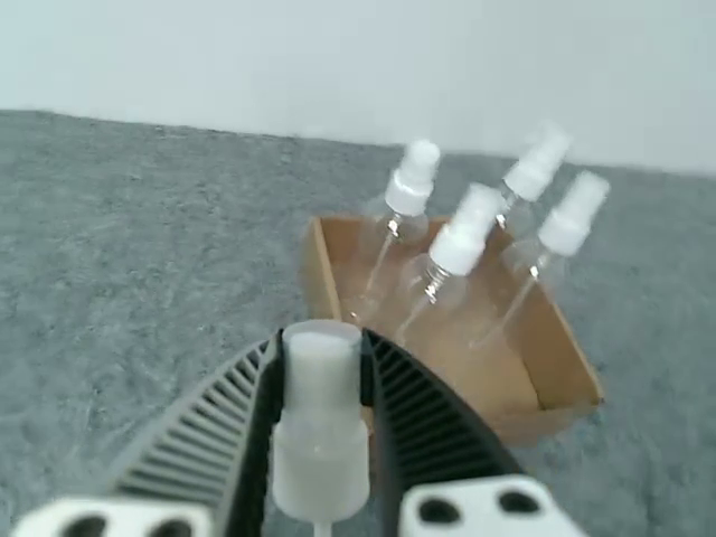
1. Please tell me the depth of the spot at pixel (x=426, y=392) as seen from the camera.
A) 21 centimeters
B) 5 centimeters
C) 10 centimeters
C
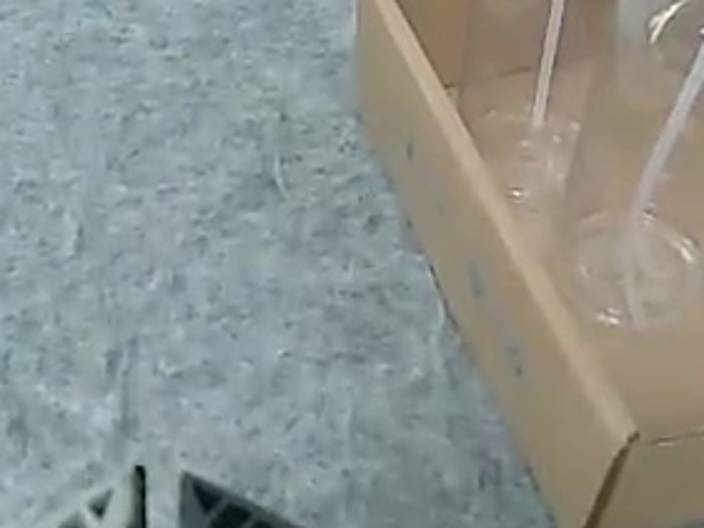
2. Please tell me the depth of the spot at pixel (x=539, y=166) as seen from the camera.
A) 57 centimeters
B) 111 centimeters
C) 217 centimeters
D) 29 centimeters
D
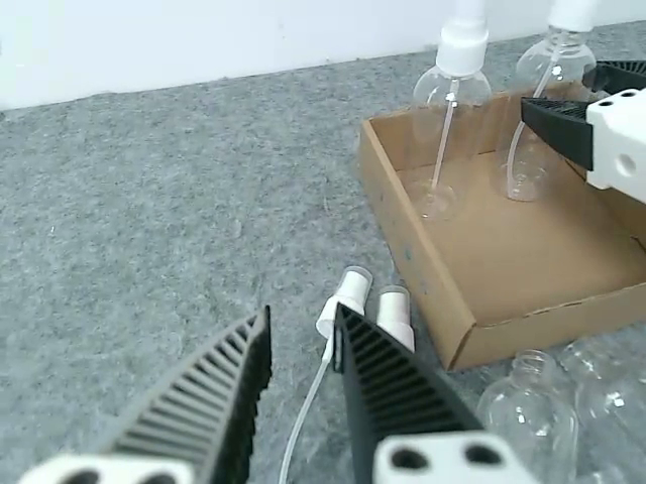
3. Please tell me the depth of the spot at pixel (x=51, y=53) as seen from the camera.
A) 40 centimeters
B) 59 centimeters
A
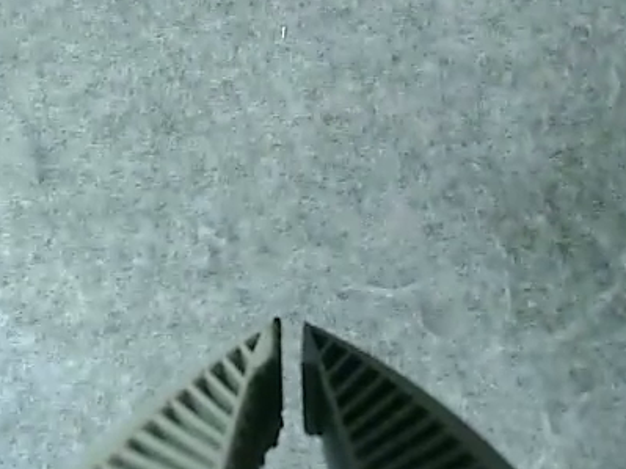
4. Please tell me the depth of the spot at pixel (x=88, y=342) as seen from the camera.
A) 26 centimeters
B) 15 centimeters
A
